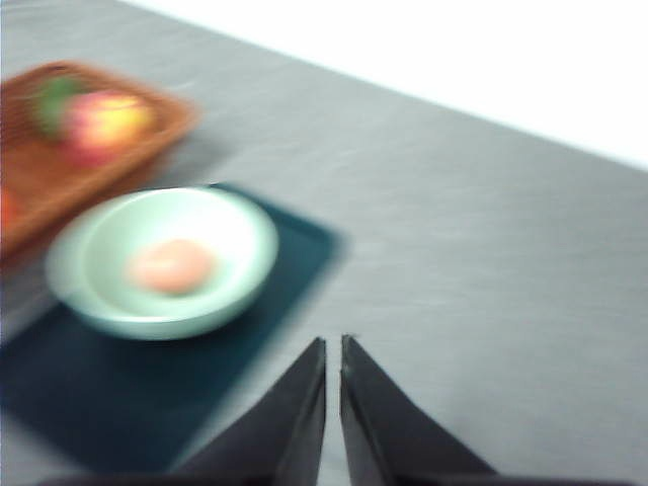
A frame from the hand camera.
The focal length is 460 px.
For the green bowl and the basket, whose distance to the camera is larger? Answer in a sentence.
The basket is further.

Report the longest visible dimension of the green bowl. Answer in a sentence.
It comes to about 186 mm.

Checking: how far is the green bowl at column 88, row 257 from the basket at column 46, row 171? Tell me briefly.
Around 162 mm.

